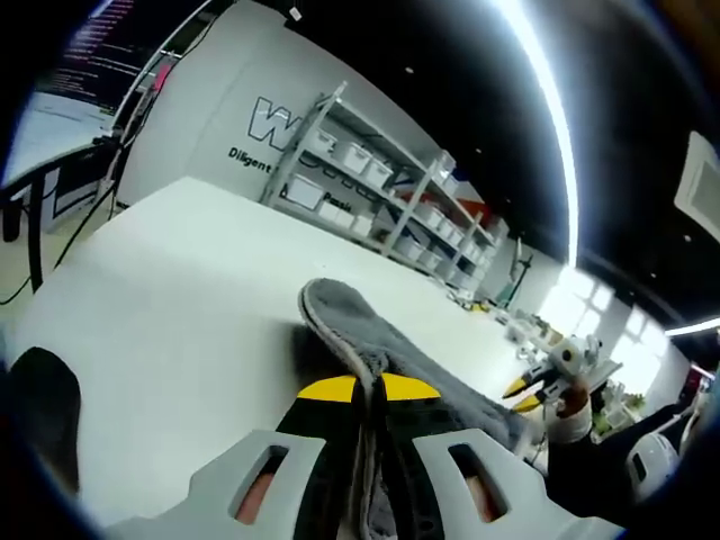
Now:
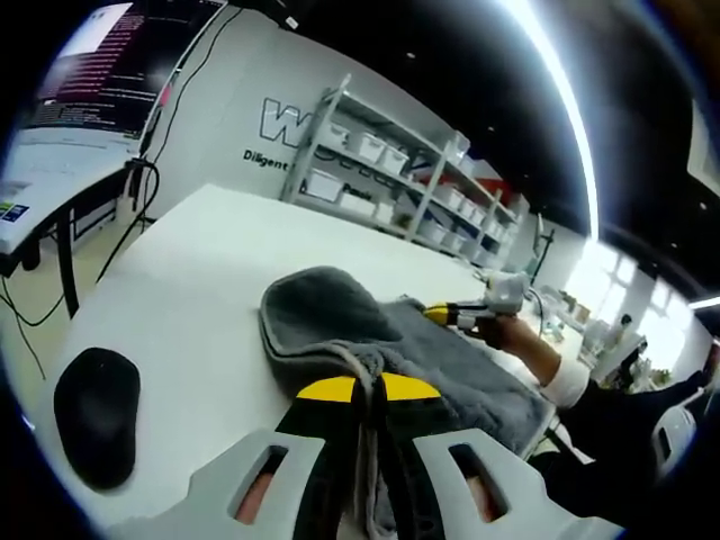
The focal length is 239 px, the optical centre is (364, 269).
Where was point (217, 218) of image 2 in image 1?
[189, 214]
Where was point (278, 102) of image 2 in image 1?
[270, 103]
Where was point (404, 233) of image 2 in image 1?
[380, 248]
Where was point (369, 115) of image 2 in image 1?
[358, 125]
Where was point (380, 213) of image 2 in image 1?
[359, 225]
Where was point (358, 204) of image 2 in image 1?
[337, 214]
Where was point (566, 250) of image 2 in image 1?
[542, 275]
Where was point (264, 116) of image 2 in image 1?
[255, 115]
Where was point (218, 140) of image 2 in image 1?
[206, 133]
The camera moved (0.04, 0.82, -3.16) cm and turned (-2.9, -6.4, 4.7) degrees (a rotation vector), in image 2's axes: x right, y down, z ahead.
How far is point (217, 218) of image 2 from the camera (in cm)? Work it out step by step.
Match in image 1: (189, 214)
Lens distortion: too large to triangulate
Depth by eye ≈ 47.5 cm
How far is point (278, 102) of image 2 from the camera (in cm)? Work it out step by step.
Match in image 1: (270, 103)
Lens distortion: too large to triangulate
Depth by eye ≈ 216.2 cm
